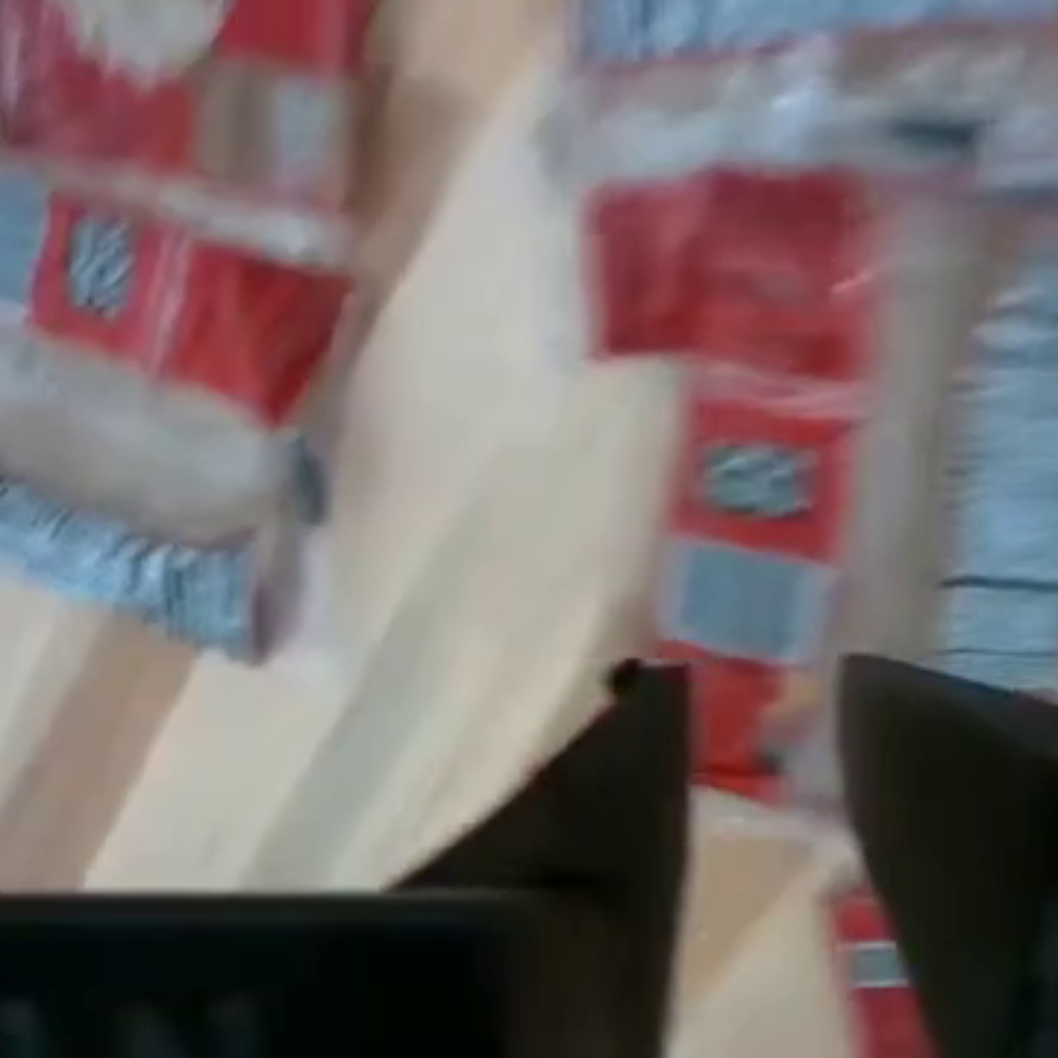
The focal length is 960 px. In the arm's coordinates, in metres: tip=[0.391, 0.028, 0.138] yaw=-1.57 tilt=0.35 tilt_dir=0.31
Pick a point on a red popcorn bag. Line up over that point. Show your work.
Red popcorn bag: pixel (174, 89)
Spot straight below the gripper: (770, 597)
Gap right in the picture ≈ -0.175 m
Gap up in the picture ≈ 0.149 m
Picture right, in the arm's axes = (cos(yaw), sin(yaw)) = (cos(-1.57), sin(-1.57)) = (0.001, -1.000)
Picture up, in the arm's axes = (-sin(yaw), cos(yaw)) = (1.000, 0.001)
Move = gap right × picture right + gap up × picture up = -0.175 × (0.001, -1.000) + 0.149 × (1.000, 0.001) = (0.149, 0.175) m
Goal = tip + move = (0.391, 0.028) + (0.149, 0.175) = (0.540, 0.203) m
Distance to move = √(0.149² + 0.175²) = 0.230 m
Lined up already (within 0.02 m)? 0.230 ≥ 0.02, so no
